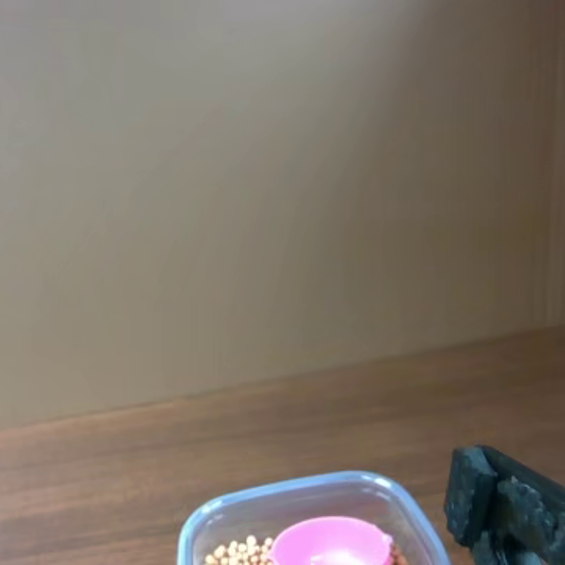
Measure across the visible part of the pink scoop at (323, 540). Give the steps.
Actual span ≈ 7.5 cm
Endpoints: (275, 540), (391, 540)
Span in the image = 391 - 275 = 116 px
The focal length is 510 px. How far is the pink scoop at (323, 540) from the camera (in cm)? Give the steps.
Depth = focal length * actual span / span in the image = 510 * 7.5 / 116 = 33.0 cm
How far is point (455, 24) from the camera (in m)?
0.566
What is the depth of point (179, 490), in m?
0.492
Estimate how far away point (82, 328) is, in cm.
62.9
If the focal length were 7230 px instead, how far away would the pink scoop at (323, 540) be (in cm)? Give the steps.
Depth = focal length * actual span / span in the image = 7230 * 7.5 / 116 = 467.5 cm
